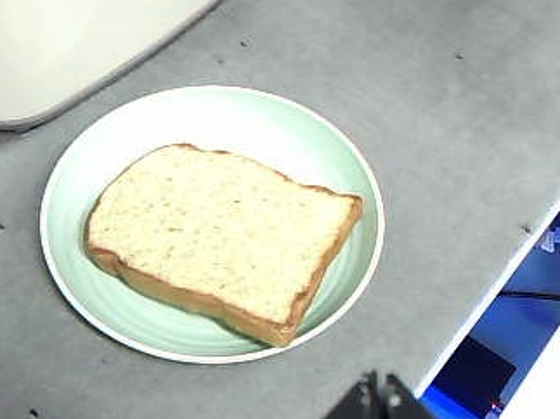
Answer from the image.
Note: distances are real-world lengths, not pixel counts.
Q1. How far apart, point to point, are the spot at x=122, y=4 and the spot at x=425, y=340?
A1. 27.5 cm

Q2. For this image, determine the depth of the spot at x=422, y=269.
A2. 48.8 cm

Q3. How far do you reckon the spot at x=89, y=142 is from the spot at x=175, y=251?
A3. 9.7 cm

Q4. Tell me which of the spot at x=122, y=4 and the spot at x=106, y=418 sits nearer to the lens.
A4. The spot at x=106, y=418

Q5. Work out how far the spot at x=89, y=142 is from the camera's viewpoint.
A5. 50.3 cm

